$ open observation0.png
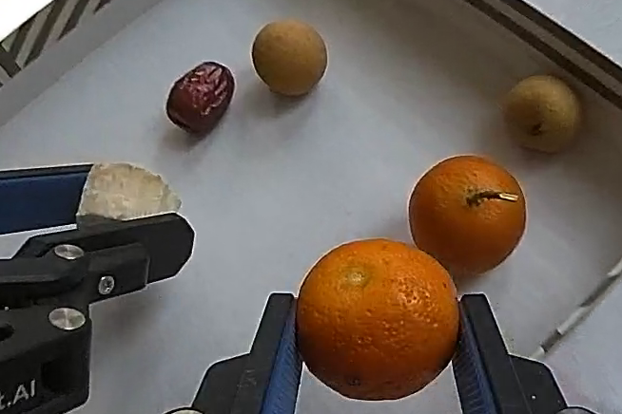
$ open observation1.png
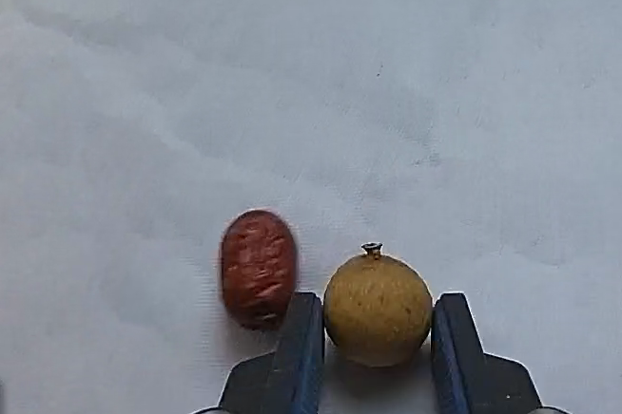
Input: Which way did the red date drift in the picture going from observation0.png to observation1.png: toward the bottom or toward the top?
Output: toward the bottom
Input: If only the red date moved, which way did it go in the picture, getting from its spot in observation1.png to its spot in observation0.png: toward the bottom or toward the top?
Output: toward the top
